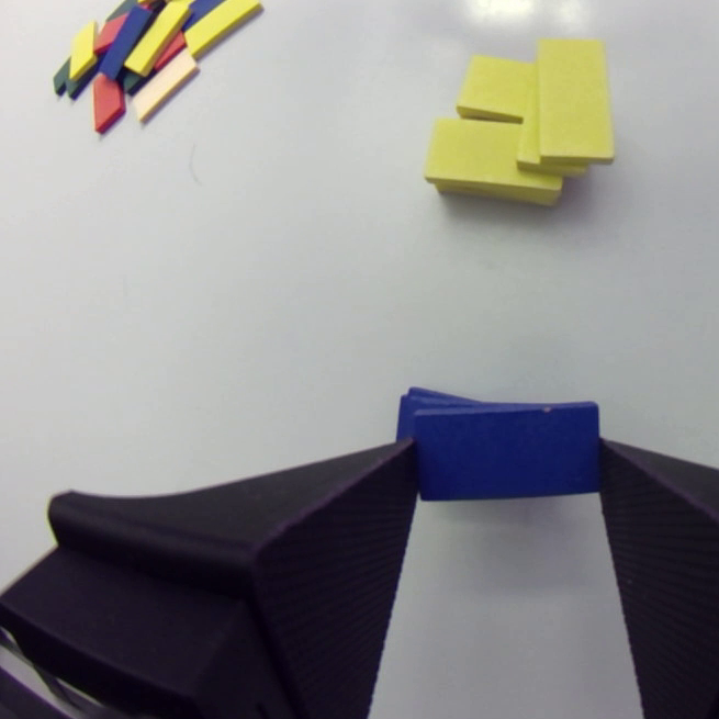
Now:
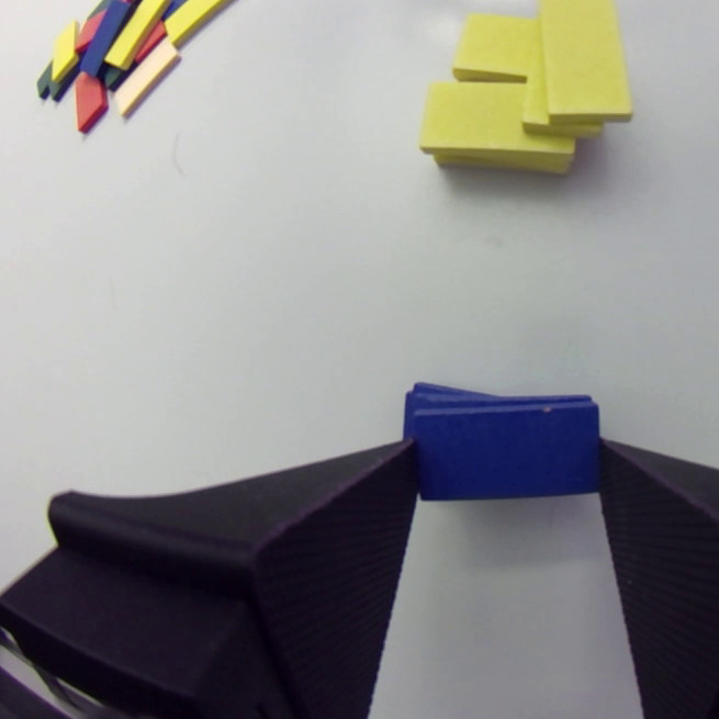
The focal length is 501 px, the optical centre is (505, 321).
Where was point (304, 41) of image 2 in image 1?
[319, 65]
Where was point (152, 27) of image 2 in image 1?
[172, 37]
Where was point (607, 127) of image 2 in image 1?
[592, 168]
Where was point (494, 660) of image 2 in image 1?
[470, 646]
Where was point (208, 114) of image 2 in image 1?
[225, 127]
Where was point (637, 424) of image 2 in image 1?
[607, 432]
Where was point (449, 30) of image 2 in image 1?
[454, 65]
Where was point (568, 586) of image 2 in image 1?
[540, 578]
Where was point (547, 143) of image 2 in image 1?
[537, 179]
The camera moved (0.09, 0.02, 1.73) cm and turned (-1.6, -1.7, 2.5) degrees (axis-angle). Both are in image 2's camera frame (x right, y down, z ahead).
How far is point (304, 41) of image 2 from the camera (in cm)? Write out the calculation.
In image 1: (319, 65)
Lens distortion: too large to triangulate
Estimated depth ~ 16.0 cm
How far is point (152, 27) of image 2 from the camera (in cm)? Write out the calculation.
In image 1: (172, 37)
Lens distortion: too large to triangulate
Estimated depth ~ 16.4 cm
